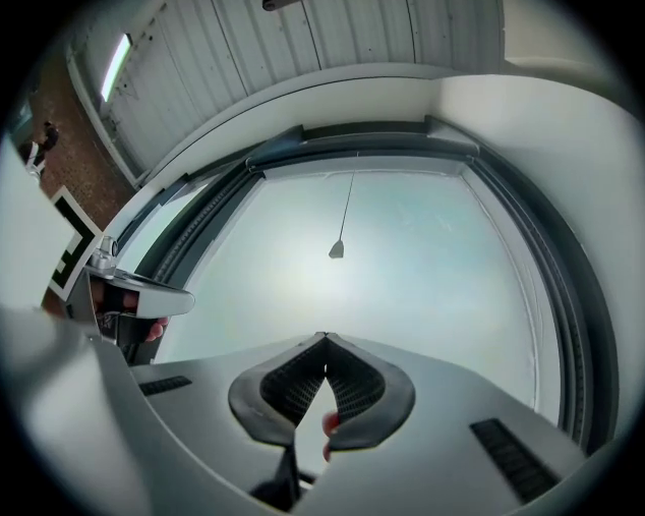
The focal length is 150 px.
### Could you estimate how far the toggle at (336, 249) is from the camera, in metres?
Estimated at 0.300 m.

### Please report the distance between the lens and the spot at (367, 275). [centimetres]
The depth is 25.2 cm.

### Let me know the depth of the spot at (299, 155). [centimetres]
Approximately 46.7 cm.

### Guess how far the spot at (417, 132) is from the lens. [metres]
0.750 m from the camera.

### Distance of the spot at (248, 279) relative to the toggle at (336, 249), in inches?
Just about 7.4 in.

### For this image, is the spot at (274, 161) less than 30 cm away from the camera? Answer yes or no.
no

